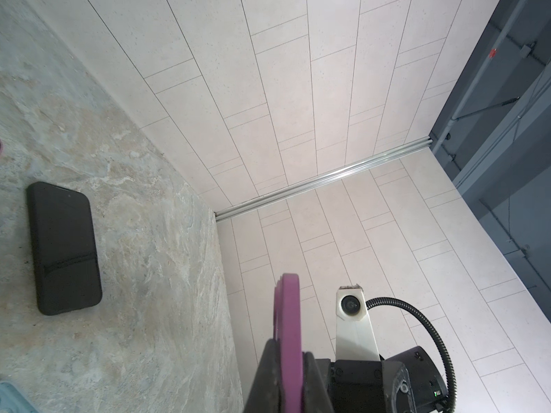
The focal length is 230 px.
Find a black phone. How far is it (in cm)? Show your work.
Pixel: (68, 285)
Opposite edges: (58, 186), (71, 310)
Span in pixels = √((71 - 58)² + (310 - 186)²) = 125 px
True span ≈ 14.9 cm
Depth = focal length × true span / span in pixels = 230 × 14.9 / 125 = 27.4 cm
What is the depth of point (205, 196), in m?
0.904
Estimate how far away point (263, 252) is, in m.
0.925
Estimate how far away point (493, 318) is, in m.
0.702
